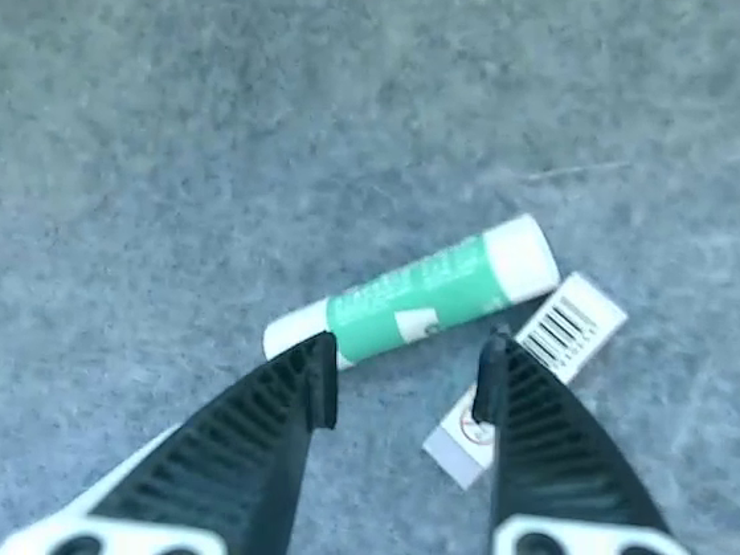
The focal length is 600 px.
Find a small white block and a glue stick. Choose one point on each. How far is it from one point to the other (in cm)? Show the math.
Small white block: at (572, 323), depth ≈ 14.0 cm
Glue stick: at (409, 293), depth ≈ 15.3 cm
Offset across the image ≈ 3.8 cm
Depth offset = 15.3 - 14.0 = 1.3 cm
Distance = sqrt(offset across the image^2 + depth offset^2) = sqrt(3.8^2 + 1.3^2) = 4.0 cm
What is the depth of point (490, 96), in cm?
16.1
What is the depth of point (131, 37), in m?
0.205
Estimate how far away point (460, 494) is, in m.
0.167
